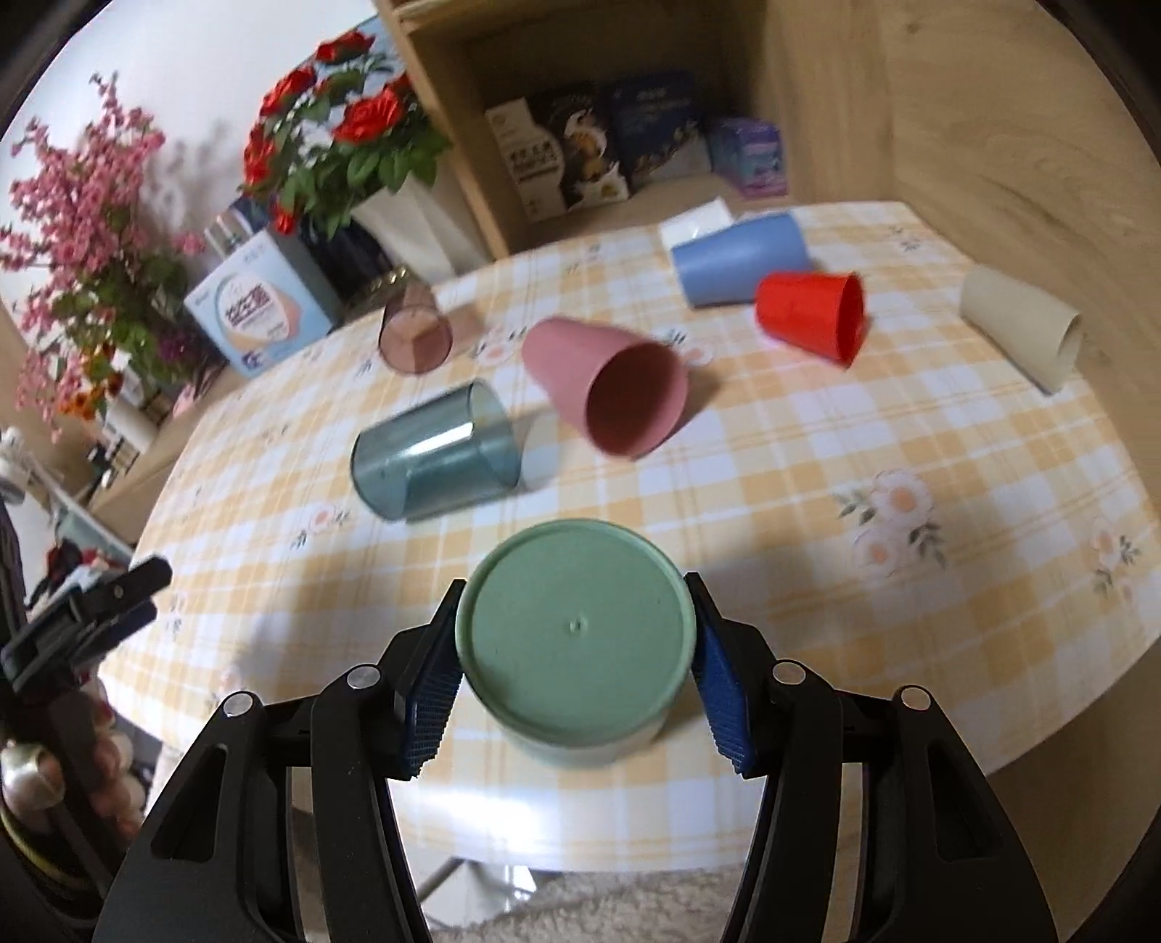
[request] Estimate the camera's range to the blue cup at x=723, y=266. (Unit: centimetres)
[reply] 29.7 centimetres.
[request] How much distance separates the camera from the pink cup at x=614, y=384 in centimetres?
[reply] 28.9 centimetres.
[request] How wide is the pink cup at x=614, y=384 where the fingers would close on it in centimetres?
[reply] 5.9 centimetres.
